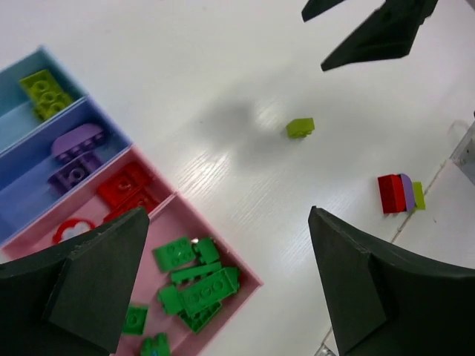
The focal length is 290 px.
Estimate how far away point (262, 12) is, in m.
0.492
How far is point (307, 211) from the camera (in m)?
0.452
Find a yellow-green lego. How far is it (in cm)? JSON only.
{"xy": [299, 127], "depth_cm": 44.1}
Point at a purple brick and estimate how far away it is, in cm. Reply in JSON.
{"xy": [406, 181], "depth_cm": 47.6}
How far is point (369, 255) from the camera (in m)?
0.084
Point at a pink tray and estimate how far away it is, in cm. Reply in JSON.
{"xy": [174, 220], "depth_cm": 39.4}
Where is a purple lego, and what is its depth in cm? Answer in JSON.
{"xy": [82, 140], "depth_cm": 35.1}
